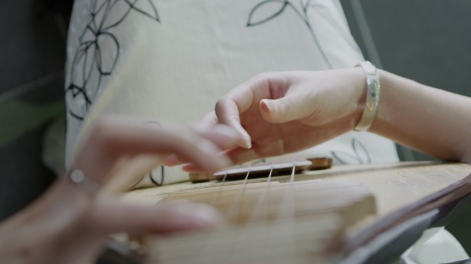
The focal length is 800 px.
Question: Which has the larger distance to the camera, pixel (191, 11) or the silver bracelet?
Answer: pixel (191, 11)

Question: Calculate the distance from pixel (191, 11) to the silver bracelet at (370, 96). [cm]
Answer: approx. 24.3cm

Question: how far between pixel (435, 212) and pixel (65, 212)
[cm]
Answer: approx. 22.0cm

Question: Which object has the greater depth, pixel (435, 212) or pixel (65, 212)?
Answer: pixel (435, 212)

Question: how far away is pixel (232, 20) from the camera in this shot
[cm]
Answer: approx. 84.2cm

